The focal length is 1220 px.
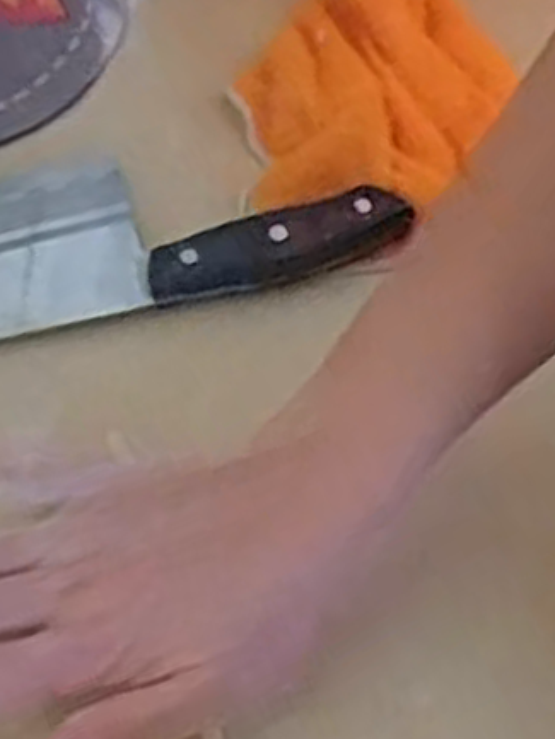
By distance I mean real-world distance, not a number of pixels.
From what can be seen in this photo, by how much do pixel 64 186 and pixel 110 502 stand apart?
171 millimetres

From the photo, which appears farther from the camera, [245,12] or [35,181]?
[245,12]

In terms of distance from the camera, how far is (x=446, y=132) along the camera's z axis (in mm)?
537

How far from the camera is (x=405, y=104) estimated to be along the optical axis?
1.771 ft

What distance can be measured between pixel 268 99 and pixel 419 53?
2.82 inches

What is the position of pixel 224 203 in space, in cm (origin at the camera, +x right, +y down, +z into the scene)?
(-2.3, -7.1, 52.0)

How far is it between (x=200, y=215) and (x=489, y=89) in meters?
0.14

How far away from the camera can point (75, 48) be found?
57.0 centimetres

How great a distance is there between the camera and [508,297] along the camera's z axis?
362mm

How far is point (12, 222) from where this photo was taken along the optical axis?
50.6cm

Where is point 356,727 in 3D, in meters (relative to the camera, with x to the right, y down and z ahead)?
(0.025, 0.114, 0.390)

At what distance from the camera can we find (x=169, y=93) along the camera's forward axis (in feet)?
1.83

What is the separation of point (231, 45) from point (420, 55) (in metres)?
0.09

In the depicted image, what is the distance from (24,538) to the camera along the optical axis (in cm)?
39.9

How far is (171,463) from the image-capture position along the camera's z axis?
41.8 centimetres

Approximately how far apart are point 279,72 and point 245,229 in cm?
9.6

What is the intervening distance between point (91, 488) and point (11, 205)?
0.16 meters

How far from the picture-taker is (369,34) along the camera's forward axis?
1.845 feet

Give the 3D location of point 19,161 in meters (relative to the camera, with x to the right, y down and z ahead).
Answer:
(-0.113, -0.091, 0.528)
